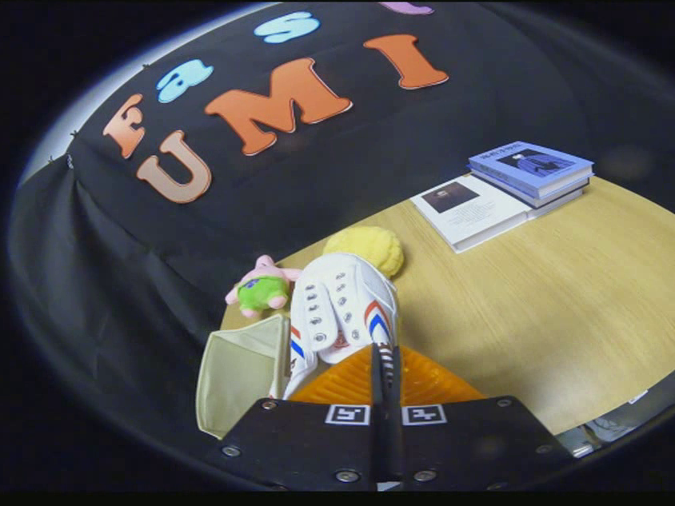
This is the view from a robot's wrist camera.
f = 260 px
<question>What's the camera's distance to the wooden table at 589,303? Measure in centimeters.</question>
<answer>21.5 centimeters.</answer>
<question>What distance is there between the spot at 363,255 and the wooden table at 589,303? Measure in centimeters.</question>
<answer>36.4 centimeters.</answer>
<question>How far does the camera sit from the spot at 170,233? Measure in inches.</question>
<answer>35.3 inches.</answer>
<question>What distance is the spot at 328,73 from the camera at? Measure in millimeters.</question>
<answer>561 millimeters.</answer>
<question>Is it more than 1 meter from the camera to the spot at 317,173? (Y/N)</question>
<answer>N.</answer>
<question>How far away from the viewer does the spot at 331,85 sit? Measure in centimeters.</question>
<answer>58.7 centimeters.</answer>
